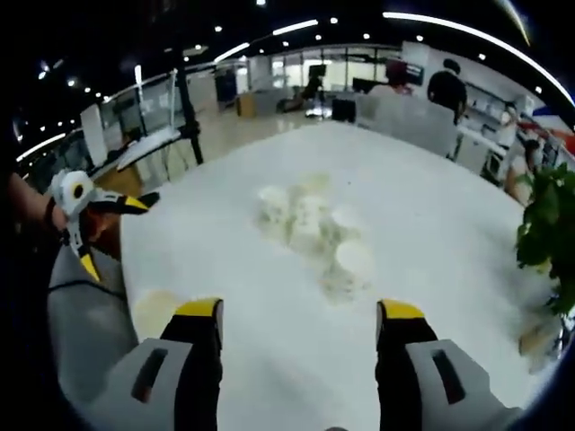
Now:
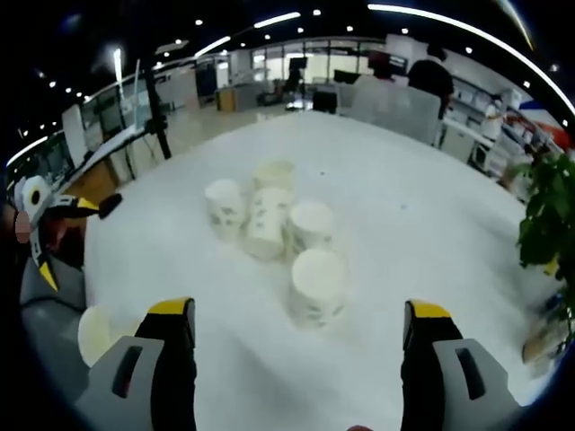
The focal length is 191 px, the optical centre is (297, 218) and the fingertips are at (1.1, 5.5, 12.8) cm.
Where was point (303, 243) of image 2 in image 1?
[339, 237]
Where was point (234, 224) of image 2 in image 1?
[281, 223]
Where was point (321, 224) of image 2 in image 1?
[353, 224]
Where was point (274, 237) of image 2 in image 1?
[316, 233]
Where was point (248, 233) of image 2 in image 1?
[293, 230]
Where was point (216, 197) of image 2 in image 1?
[268, 199]
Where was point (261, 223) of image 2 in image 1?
[306, 222]
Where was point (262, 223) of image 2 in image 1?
[307, 222]
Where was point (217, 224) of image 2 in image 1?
[267, 221]
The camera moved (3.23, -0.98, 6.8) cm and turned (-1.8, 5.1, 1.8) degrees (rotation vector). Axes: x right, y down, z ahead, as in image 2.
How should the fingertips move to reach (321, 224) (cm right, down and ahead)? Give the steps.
Match in image 1: (353, 224)
Lens distortion: too large to triangulate
Depth by eye ≈ 20.0 cm
Right of the camera = (x - centre x) × depth / focal length = (321 - 297) × 20.0 / 191 = 2.5 cm
Down from the camera = (y - centre y) × depth / focal length = (224 - 218) × 20.0 / 191 = 0.6 cm
From the fingertips = (right, down, depth) - fingertips = (2.5, 0.6, 20.0) - (1.1, 5.5, 12.8) = (1.4, -4.9, 7.2) cm
Would closing now pinch that exact spot? no
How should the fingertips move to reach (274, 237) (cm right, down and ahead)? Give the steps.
Match in image 1: (316, 233)
Lens distortion: small
With the camera's turn undone = (316, 233) rotated by (1.8, -5.1, -1.8) degrees = (299, 227)
Disparity in x = 299 - 274 = 25 px
Pixels from centre = 299 - 297 = 2 px
Depth = (focal length × move right - pixels from centre × move ahead) / disparity = (191 × 3.23 - 2 × 6.8) / 25 = (616.93 - 13.6) / 25 = 603.33 / 25 = 24.1 cm
Right of the camera = (x - centre x) × depth / focal length = (274 - 297) × 24.1 / 191 = -2.9 cm
Down from the camera = (y - centre y) × depth / focal length = (237 - 218) × 24.1 / 191 = 2.4 cm
From the fingertips = (right, down, depth) - fingertips = (-2.9, 2.4, 24.1) - (1.1, 5.5, 12.8) = (-4.0, -3.1, 11.3) cm
Would closing now pinch that exact spot? no
